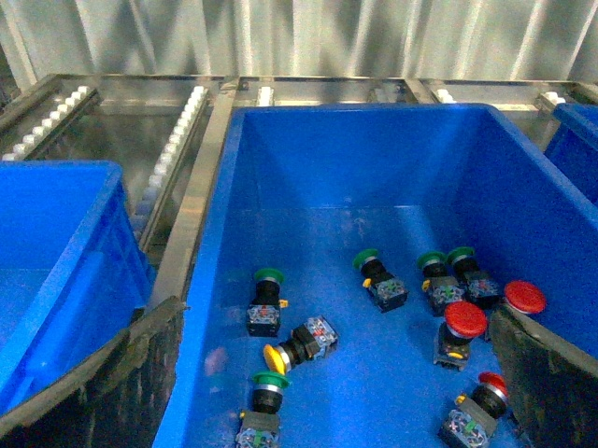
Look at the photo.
### What distance separates the spot at pixel column 70, row 248 from the camera? Reply in plain English.
Looking through the camera, the spot at pixel column 70, row 248 is about 30.5cm away.

### How big is the depth gap between the spot at pixel column 324, row 237 and the spot at pixel column 158, row 328? Reply in plain English.
The front-to-back separation from the spot at pixel column 158, row 328 back to the spot at pixel column 324, row 237 is 49.5cm.

### The spot at pixel column 563, row 186 and the spot at pixel column 152, row 368: which of them is farther from the lens? Reply in plain English.
Between the spot at pixel column 563, row 186 and the spot at pixel column 152, row 368, the one lying at greater depth is the spot at pixel column 563, row 186.

### Find out if the spot at pixel column 338, row 388 is farther than 27cm from the camera
(Y/N)
Y.

### How far off is the spot at pixel column 324, row 237 from the spot at pixel column 563, row 186? Reply in plain English.
A string stretched from the spot at pixel column 563, row 186 to the spot at pixel column 324, row 237 would measure 31.1cm.

### Find the distance between the spot at pixel column 338, row 388 and the spot at pixel column 425, row 418. Reply in plain English.
A straight line from the spot at pixel column 338, row 388 to the spot at pixel column 425, row 418 would be 8.9cm long.

### Could you work out the distance between the spot at pixel column 152, row 368 and the spot at pixel column 70, row 248? Reply in plain English.
The straight-line distance between the spot at pixel column 152, row 368 and the spot at pixel column 70, row 248 is 27.1cm.

### is the camera less than 90cm away from the spot at pixel column 425, row 418
(Y/N)
Y.

